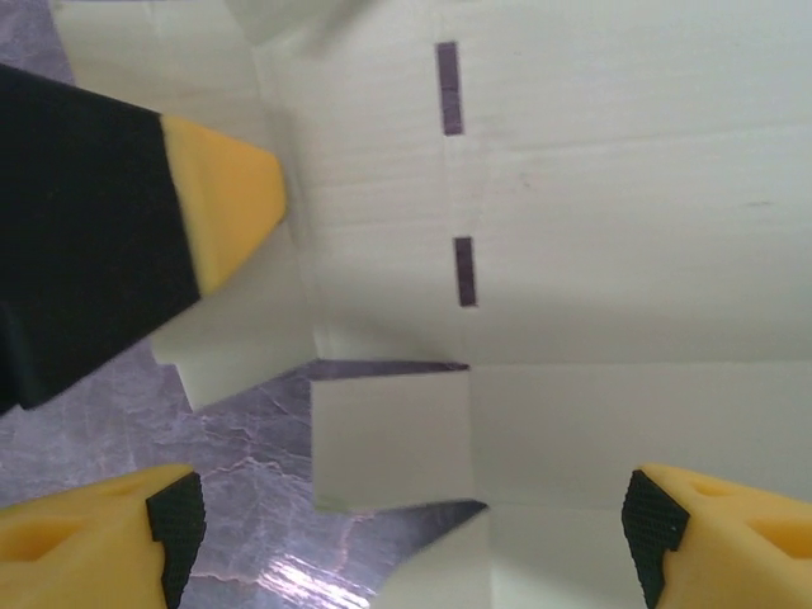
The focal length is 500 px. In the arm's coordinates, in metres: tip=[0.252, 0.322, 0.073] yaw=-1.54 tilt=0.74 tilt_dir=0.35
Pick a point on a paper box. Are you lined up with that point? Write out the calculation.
Paper box: pixel (596, 159)
Going straight down, the gripper lands at: (463, 465)
Offset right in the image ≈ 0.040 m
Offset up in the image ≈ 0.072 m
Image right, in the arm's axes = (cos(yaw), sin(yaw)) = (cos(-1.54), sin(-1.54)) = (0.031, -1.000)
Image up, in the arm's axes = (-sin(yaw), cos(yaw)) = (1.000, 0.031)
Move = offset right × image right + offset up × image up = 0.040 × (0.031, -1.000) + 0.072 × (1.000, 0.031) = (0.073, -0.038) m
Target = tip + move = (0.252, 0.322) + (0.073, -0.038) = (0.325, 0.284) m
Length of the move = √(0.073² + (-0.038)²) = 0.082 m
Lined up (within 0.02 m)? 0.082 ≥ 0.02, so no
